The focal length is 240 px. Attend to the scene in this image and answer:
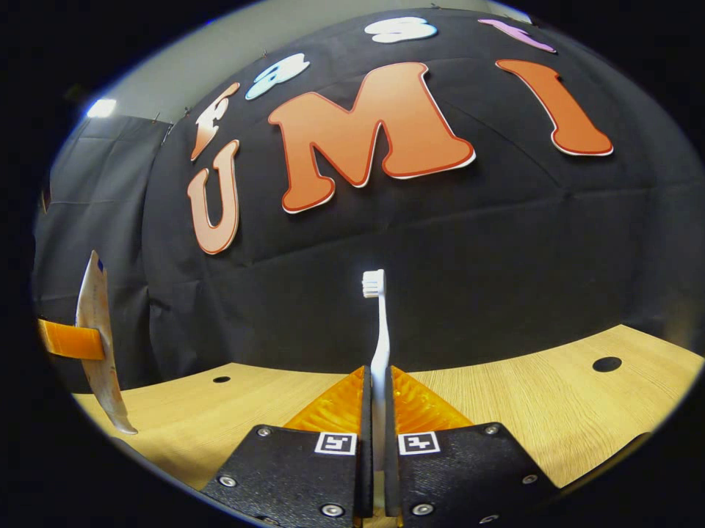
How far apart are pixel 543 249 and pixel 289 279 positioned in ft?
1.54

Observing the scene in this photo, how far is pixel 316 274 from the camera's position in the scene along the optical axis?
0.44 meters

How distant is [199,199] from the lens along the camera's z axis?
56.2cm

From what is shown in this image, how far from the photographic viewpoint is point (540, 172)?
251 mm

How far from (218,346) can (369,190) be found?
26.67 inches

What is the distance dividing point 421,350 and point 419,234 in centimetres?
23.3

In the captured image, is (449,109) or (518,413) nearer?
(518,413)

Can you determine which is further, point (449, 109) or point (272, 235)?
point (272, 235)

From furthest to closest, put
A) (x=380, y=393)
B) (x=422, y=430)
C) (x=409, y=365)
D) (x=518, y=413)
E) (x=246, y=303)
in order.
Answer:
(x=246, y=303) > (x=409, y=365) > (x=518, y=413) > (x=380, y=393) > (x=422, y=430)

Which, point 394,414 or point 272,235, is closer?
point 394,414

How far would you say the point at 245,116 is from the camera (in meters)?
0.47

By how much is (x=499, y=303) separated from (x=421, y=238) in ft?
0.58

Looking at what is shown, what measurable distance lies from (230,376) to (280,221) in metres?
0.45

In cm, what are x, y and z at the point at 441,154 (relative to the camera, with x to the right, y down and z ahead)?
(13.5, -19.8, 31.2)

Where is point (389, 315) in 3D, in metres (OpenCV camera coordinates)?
(0.064, 0.102, 0.395)

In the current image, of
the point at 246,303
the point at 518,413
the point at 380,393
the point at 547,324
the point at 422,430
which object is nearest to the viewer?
the point at 422,430

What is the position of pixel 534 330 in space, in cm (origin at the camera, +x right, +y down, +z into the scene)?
(30.4, 12.6, 29.1)

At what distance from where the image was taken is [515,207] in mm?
283

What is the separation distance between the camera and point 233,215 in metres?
0.51

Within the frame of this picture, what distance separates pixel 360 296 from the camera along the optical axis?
1.354ft

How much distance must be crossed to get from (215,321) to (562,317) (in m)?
0.86

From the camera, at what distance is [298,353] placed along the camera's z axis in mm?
494

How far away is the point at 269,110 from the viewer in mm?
434
